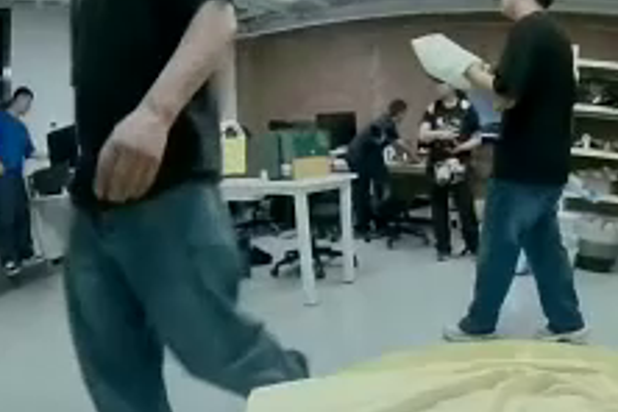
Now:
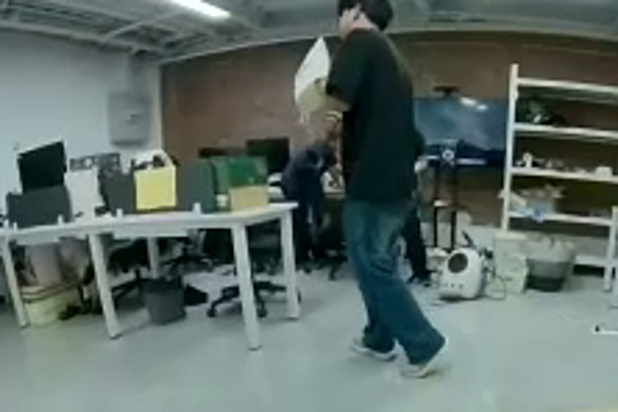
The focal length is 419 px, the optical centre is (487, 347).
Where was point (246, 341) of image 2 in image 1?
[303, 298]
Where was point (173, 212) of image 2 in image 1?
[242, 179]
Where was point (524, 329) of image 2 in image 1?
hidden
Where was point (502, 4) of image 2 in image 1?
out of view
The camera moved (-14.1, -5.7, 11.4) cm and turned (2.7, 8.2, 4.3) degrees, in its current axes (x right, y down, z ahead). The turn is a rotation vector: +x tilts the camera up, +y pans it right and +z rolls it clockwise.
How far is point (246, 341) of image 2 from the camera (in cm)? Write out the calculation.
Match in image 1: (303, 298)
Lens distortion: too large to triangulate
Depth by eye ≈ 236.6 cm
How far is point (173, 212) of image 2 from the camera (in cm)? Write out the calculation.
Match in image 1: (242, 179)
Lens distortion: too large to triangulate
Depth by eye ≈ 191.9 cm
